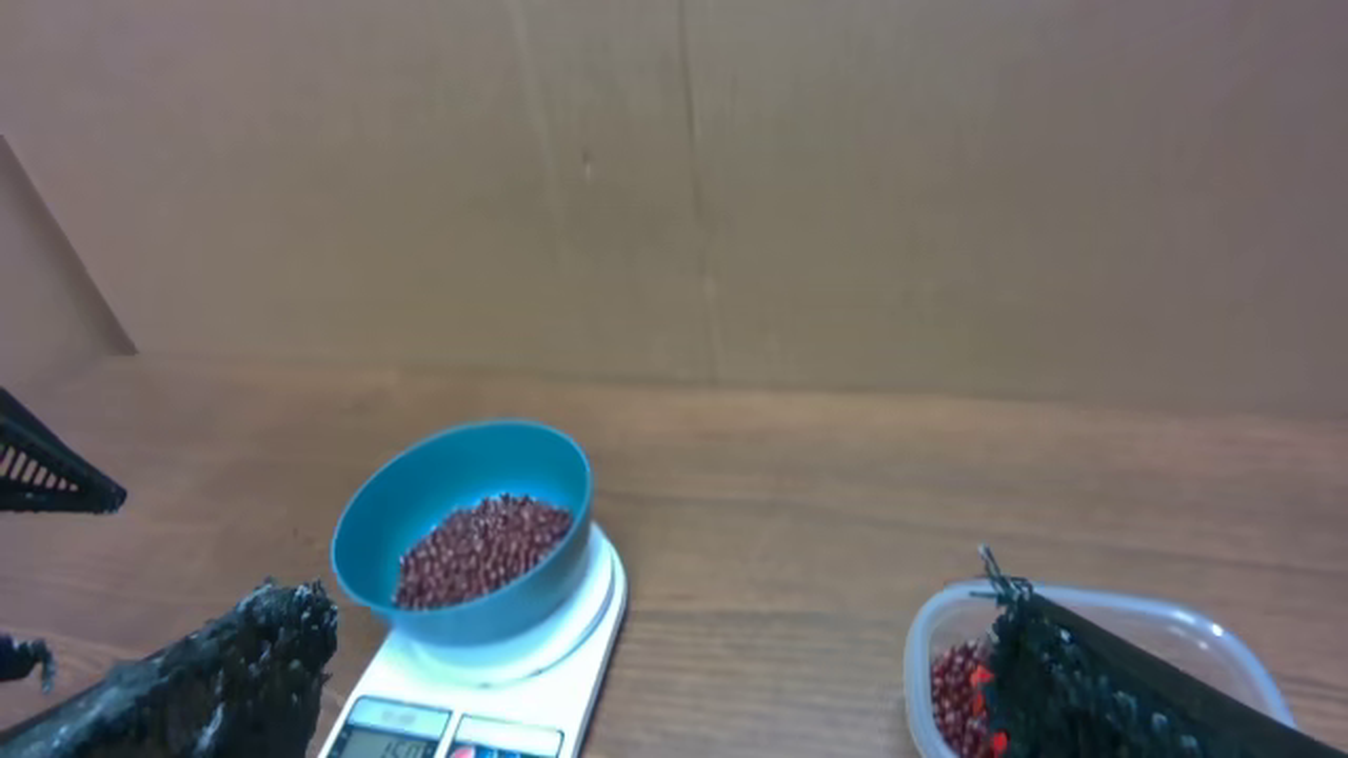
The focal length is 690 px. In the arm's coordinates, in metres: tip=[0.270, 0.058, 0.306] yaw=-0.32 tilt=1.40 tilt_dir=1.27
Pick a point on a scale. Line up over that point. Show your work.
Scale: pixel (485, 702)
Going straight down, the gripper lands: below the image
Error right in the image ≈ -0.148 m
Error up in the image ≈ 0.168 m
Image right, in the arm's axes = (cos(yaw), sin(yaw)) = (cos(-0.32), sin(-0.32)) = (0.949, -0.315)
Image up, in the arm's axes = (-sin(yaw), cos(yaw)) = (0.315, 0.949)
Move = error right × image right + error up × image up = -0.148 × (0.949, -0.315) + 0.168 × (0.315, 0.949) = (-0.088, 0.206) m
Target = tip + move = (0.270, 0.058) + (-0.088, 0.206) = (0.182, 0.264) m
Distance to move = √((-0.088)² + 0.206²) = 0.224 m
Lined up before the move (within 0.02 m)? 0.224 ≥ 0.02, so no
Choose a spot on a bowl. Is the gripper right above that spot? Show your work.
Bowl: pixel (512, 455)
Going straight down, the gripper lands: below the image
Error right in the image ≈ -0.148 m
Error up in the image ≈ 0.330 m
Image right, in the arm's axes = (cos(yaw), sin(yaw)) = (cos(-0.32), sin(-0.32)) = (0.949, -0.315)
Image up, in the arm's axes = (-sin(yaw), cos(yaw)) = (0.315, 0.949)
Move = error right × image right + error up × image up = -0.148 × (0.949, -0.315) + 0.330 × (0.315, 0.949) = (-0.037, 0.360) m
Target = tip + move = (0.270, 0.058) + (-0.037, 0.360) = (0.233, 0.418) m
Distance to move = √((-0.037)² + 0.360²) = 0.362 m
Lined up (within 0.02 m)? 0.362 ≥ 0.02, so no
